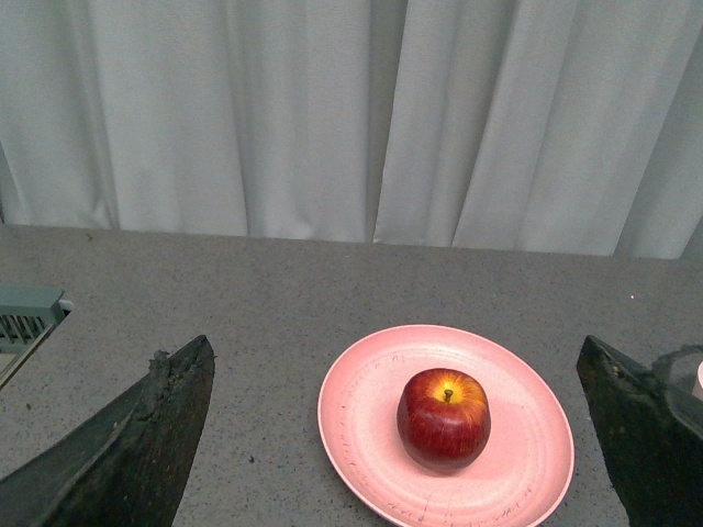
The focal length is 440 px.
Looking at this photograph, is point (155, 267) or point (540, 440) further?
point (155, 267)

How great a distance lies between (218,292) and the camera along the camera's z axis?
582 millimetres

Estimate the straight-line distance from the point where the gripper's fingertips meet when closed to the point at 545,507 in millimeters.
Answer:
318

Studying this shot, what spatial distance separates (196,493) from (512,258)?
1.805ft

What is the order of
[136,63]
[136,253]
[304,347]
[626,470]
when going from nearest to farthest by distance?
[626,470] → [304,347] → [136,63] → [136,253]

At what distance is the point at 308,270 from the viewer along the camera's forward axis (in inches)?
24.98

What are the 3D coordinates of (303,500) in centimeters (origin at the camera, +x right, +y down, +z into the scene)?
(-3.8, 18.7, 35.3)

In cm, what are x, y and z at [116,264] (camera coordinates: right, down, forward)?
(-33.6, -0.9, 62.6)

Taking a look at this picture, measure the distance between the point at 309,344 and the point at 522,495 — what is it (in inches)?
10.26

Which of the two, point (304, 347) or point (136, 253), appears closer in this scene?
point (304, 347)

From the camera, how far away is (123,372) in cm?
45.9

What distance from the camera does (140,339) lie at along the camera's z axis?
501 mm

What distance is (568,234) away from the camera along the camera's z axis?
0.697m

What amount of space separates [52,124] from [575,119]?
732 mm

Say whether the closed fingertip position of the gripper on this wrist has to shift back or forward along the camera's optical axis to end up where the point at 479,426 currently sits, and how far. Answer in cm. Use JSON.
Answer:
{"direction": "forward", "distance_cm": 23.7}

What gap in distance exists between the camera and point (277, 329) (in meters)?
0.524

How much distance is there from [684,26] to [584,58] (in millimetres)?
116

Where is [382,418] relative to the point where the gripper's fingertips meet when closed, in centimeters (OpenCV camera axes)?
(2.0, 12.3, 31.5)

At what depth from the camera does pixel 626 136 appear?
605mm

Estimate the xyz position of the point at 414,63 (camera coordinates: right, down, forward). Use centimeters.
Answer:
(8.0, -26.0, 54.8)

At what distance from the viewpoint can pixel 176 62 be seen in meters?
0.564

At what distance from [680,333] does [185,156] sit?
28.27 inches

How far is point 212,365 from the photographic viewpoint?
0.325 feet

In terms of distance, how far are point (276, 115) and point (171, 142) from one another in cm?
15.7

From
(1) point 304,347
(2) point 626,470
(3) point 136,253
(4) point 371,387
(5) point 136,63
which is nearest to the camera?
(2) point 626,470

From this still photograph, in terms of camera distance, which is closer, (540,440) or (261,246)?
(540,440)

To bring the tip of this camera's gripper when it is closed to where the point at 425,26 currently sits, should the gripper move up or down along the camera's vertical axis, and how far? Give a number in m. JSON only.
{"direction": "up", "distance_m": 0.313}
